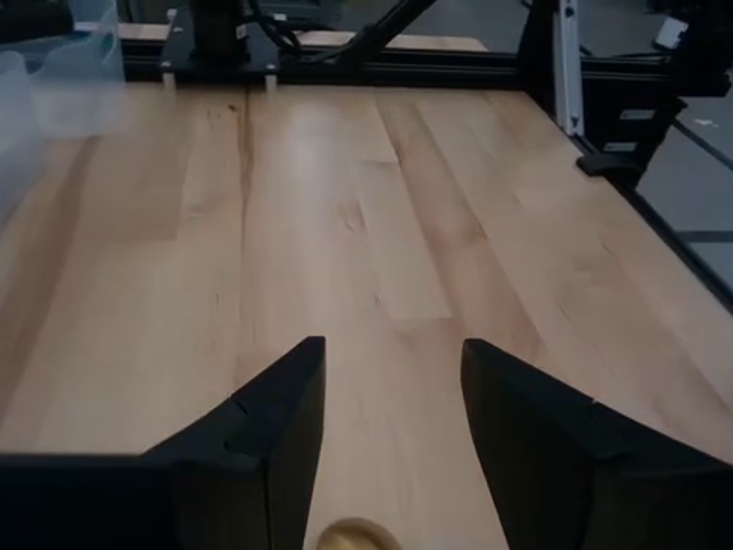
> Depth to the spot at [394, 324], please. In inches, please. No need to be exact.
Maybe 12 in.
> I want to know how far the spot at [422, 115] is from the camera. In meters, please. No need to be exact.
Roughly 0.53 m.
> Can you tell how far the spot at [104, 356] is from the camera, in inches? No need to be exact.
Close to 11 in.
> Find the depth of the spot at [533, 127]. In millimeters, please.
Around 540 mm.
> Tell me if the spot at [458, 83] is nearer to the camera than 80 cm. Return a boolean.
true
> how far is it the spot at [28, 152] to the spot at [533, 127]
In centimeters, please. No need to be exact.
Just about 48 cm.
